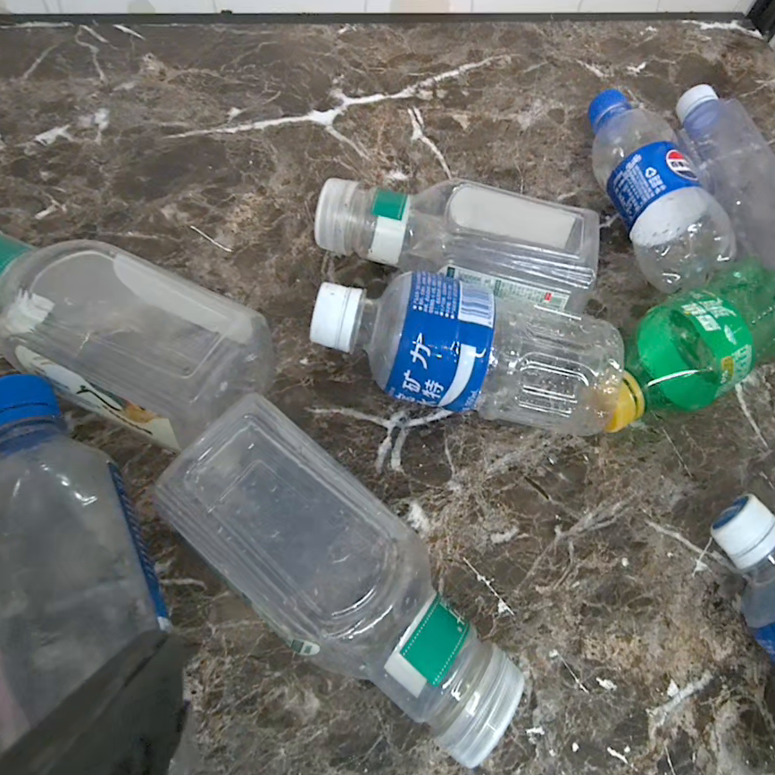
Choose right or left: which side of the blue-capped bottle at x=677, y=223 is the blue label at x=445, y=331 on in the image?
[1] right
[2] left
2
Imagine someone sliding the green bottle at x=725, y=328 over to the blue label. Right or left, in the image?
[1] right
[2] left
2
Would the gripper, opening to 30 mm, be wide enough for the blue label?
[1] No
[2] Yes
1
